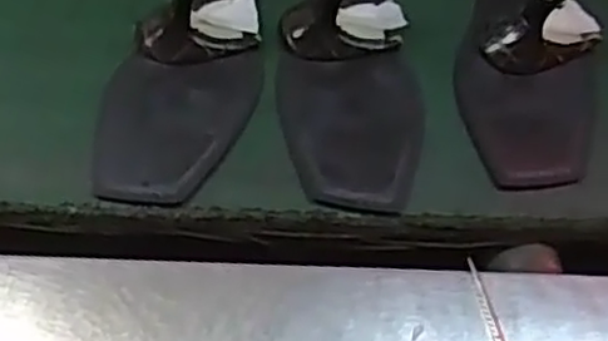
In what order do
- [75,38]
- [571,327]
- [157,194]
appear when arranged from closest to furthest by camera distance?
[571,327] → [157,194] → [75,38]

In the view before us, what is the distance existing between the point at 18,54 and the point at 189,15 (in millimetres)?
109

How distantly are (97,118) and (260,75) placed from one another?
0.330ft

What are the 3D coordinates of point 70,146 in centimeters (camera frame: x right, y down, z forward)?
(-13.4, -1.4, 50.2)

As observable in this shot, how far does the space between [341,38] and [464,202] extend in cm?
13.0

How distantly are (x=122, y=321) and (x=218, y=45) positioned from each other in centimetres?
19.0

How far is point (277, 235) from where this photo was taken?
47.8 centimetres

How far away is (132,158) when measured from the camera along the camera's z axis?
1.635ft

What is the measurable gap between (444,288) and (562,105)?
0.525 ft

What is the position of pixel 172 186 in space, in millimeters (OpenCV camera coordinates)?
(-74, 9, 490)

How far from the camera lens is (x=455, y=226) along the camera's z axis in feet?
1.601

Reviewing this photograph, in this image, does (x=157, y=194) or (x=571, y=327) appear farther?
(x=157, y=194)

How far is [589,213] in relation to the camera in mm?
498

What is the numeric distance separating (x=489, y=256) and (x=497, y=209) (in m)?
0.031

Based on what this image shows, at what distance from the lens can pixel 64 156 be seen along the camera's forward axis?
498mm

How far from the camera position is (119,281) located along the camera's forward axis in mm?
438

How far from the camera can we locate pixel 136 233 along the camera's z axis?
47.5cm

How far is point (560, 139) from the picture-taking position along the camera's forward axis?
1.700ft

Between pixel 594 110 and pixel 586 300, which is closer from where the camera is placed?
pixel 586 300

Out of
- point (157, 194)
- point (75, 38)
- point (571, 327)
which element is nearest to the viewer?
point (571, 327)

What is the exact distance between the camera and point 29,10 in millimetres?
552

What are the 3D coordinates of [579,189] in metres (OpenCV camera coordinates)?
(0.161, 0.011, 0.507)

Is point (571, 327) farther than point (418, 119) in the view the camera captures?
No
